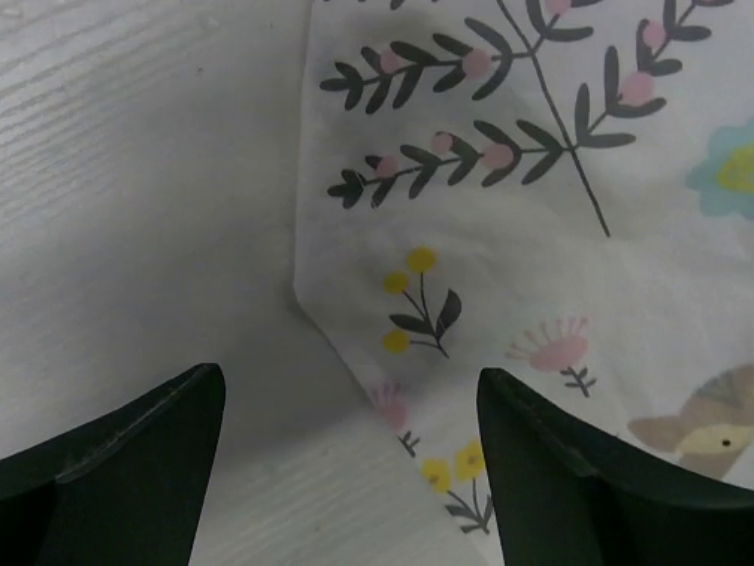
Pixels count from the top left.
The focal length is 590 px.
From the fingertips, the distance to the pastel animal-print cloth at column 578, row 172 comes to 0.09 m.
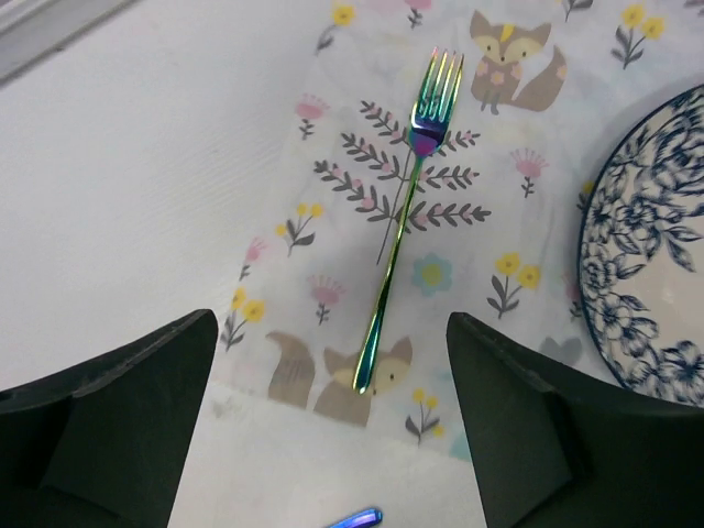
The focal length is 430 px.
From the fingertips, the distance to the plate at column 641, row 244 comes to 0.21 m.
